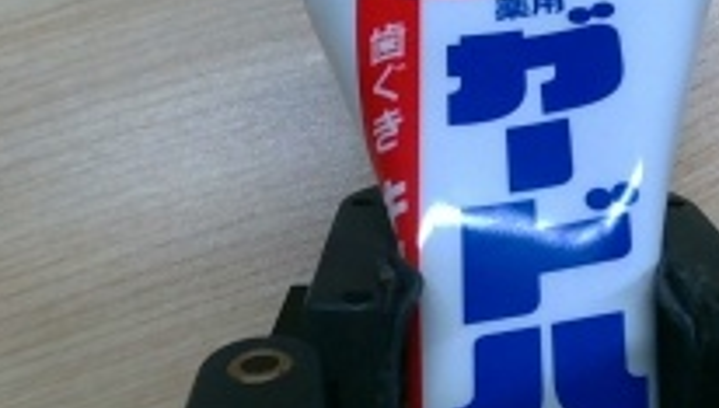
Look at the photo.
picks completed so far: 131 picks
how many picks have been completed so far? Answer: 131 picks have been completed so far.
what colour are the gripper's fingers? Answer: the gripper's fingers are black.
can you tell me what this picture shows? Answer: a black gripper is holding a white toothpaste tube with big blue japanese letters and a red stripe, above a light wood-grain surface.
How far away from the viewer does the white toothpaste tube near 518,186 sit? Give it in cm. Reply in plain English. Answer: The white toothpaste tube near 518,186 has a depth from the camera of 8.0 cm.
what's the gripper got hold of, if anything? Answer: a white tube with japanese writing
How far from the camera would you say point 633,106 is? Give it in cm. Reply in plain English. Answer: Point 633,106 has a depth from the camera of 7.8 cm.
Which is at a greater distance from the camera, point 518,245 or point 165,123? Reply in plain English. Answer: Between point 165,123 and point 518,245, the one that lies farther from the camera is point 165,123.
